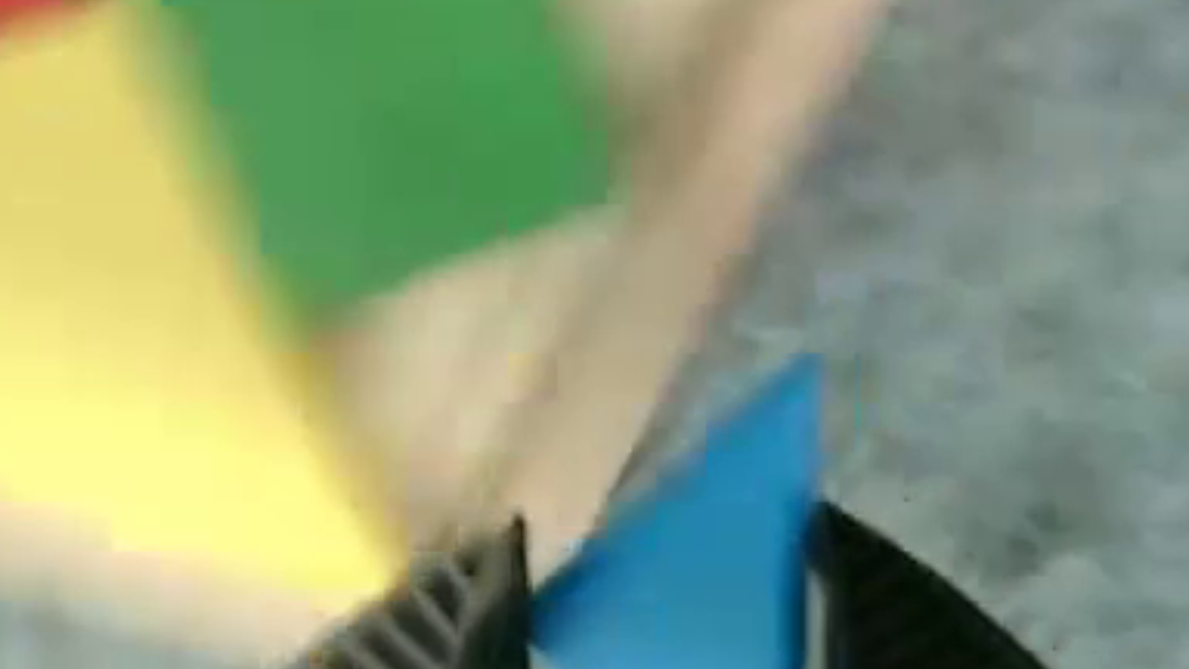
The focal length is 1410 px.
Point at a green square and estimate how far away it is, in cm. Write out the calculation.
Location: (391, 78)
Endpoints: (215, 139), (560, 7)
Size in pixels = sqrt((560 - 215)^2 + (139 - 7)^2) = 369 px
Physical size: about 2.9 cm
Distance = focal length * physical size / size in pixels = 1410 * 2.9 / 369 = 11.1 cm
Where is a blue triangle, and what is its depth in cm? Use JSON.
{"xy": [667, 627], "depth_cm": 11.8}
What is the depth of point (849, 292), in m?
0.140
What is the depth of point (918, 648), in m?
0.103
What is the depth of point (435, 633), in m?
0.101
